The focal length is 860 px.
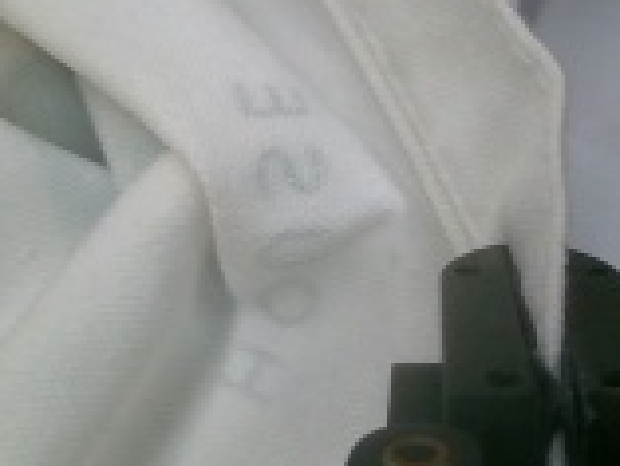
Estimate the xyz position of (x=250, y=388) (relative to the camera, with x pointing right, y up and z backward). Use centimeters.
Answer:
(-0.7, -2.0, -11.4)

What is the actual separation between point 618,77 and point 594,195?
0.03 m

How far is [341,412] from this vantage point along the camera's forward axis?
116 millimetres

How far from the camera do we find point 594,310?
3.47 inches

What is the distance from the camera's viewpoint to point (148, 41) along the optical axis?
0.12m

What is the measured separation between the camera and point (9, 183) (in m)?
0.13

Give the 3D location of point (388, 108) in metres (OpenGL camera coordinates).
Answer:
(0.013, 0.020, -0.141)

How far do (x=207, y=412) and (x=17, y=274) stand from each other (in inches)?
1.47

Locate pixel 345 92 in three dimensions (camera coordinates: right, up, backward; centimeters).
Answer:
(0.6, 2.3, -14.4)

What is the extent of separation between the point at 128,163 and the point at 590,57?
0.11 metres

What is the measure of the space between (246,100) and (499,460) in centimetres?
5.8

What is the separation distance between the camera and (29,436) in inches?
4.34

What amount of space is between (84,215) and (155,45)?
2.5cm

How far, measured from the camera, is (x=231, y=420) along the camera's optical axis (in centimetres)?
11.2

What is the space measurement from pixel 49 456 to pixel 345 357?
3.9cm

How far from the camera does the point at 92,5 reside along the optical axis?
12.5cm

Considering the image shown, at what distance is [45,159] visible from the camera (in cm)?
12.6

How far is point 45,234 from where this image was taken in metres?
0.13
